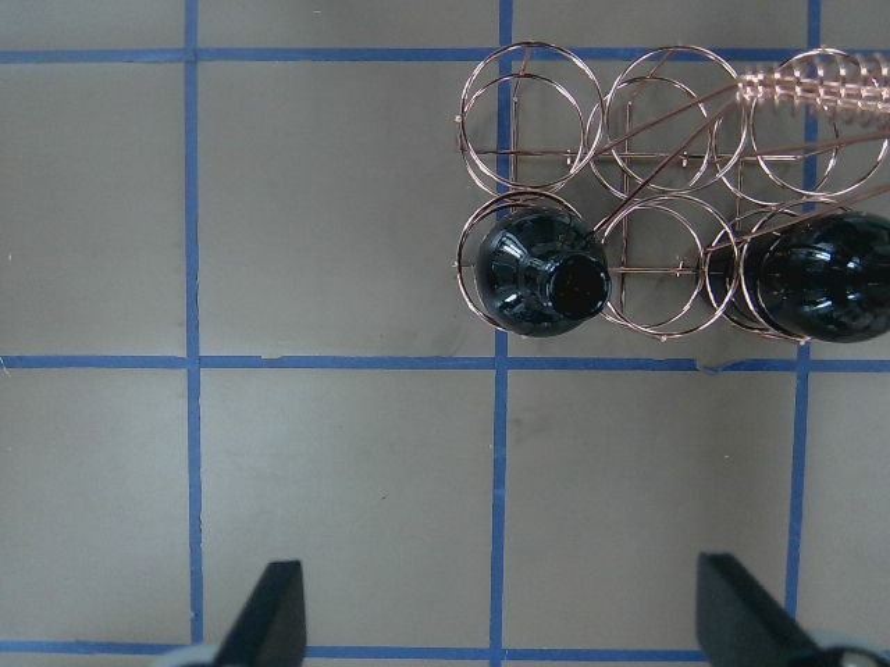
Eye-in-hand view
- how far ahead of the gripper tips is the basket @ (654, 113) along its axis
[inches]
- 14.1 in
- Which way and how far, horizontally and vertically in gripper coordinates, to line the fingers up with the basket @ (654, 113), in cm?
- right by 14.5 cm / up by 18.8 cm
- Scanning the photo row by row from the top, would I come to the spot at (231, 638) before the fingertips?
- no
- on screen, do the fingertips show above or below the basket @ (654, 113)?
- below
